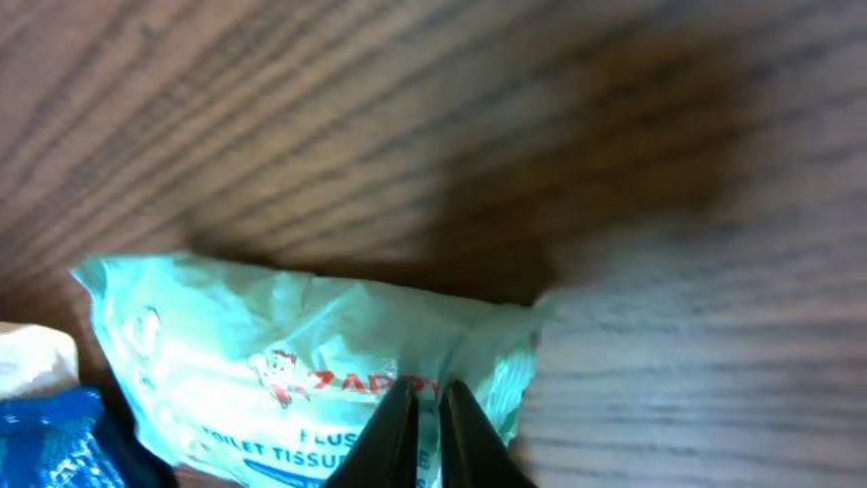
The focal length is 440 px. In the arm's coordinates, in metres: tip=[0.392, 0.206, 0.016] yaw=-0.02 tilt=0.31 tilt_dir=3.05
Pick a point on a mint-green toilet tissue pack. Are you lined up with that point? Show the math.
Mint-green toilet tissue pack: pixel (300, 366)
Going straight down, the gripper lands at: (428, 403)
Error right in the picture ≈ -0.029 m
Error up in the picture ≈ 0.005 m
Picture right, in the arm's axes = (cos(yaw), sin(yaw)) = (cos(-0.02), sin(-0.02)) = (1.000, -0.020)
Picture up, in the arm's axes = (-sin(yaw), cos(yaw)) = (0.020, 1.000)
Move = error right × picture right + error up × picture up = -0.029 × (1.000, -0.020) + 0.005 × (0.020, 1.000) = (-0.029, 0.006) m
New position = tip + move = (0.392, 0.206) + (-0.029, 0.006) = (0.363, 0.212) m
Distance to move = √((-0.029)² + 0.006²) = 0.030 m
Lined up (within 0.02 m)? 0.030 ≥ 0.02, so no
